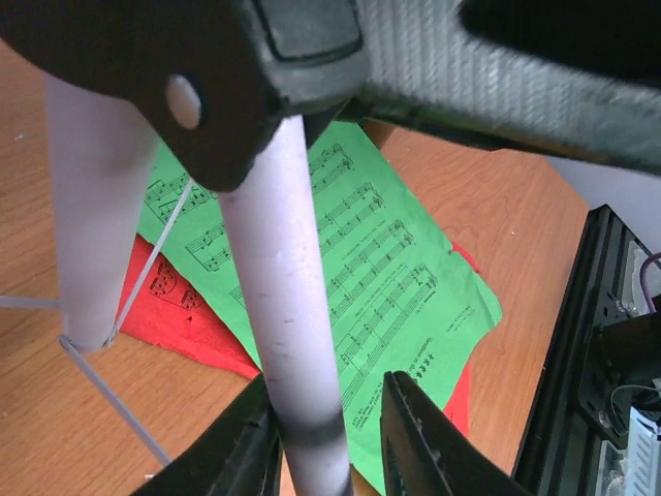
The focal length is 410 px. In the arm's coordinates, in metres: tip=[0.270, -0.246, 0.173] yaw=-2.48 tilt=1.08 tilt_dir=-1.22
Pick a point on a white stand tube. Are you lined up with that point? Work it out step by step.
White stand tube: pixel (270, 212)
Spot straight below the gripper: (184, 457)
Offset right in the picture: about -0.034 m (measured parallel to the ground, though from here the point appears right of the landing spot)
Offset up in the picture: about 0.014 m
Picture right, in the arm's axes = (cos(yaw), sin(yaw)) = (cos(-2.48), sin(-2.48)) = (-0.789, -0.614)
Picture up, in the arm's axes = (-sin(yaw), cos(yaw)) = (0.614, -0.789)
Move = offset right * picture right + offset up * picture up = -0.034 * (-0.789, -0.614) + 0.014 * (0.614, -0.789) = (0.035, 0.010) m
Goal = tip + move = (0.270, -0.246) + (0.035, 0.010) = (0.305, -0.236) m
Length of the move = sqrt(0.035^2 + 0.010^2) = 0.036 m
Lined up (within 0.02 m)? 0.036 >= 0.02, so no
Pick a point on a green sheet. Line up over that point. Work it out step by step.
Green sheet: pixel (411, 309)
Spot straight below the gripper: (184, 457)
Offset right in the picture: about 0.165 m
Offset up in the picture: about 0.120 m
Picture right, in the arm's axes = (cos(yaw), sin(yaw)) = (cos(-2.48), sin(-2.48)) = (-0.789, -0.614)
Picture up, in the arm's axes = (-sin(yaw), cos(yaw)) = (0.614, -0.789)
Move = offset right * picture right + offset up * picture up = 0.165 * (-0.789, -0.614) + 0.120 * (0.614, -0.789) = (-0.057, -0.196) m
Goal = tip + move = (0.270, -0.246) + (-0.057, -0.196) = (0.213, -0.442) m
Length of the move = sqrt((-0.057)^2 + (-0.196)^2) = 0.204 m
Lined up before moving (within 0.02 m)? 0.204 >= 0.02, so no
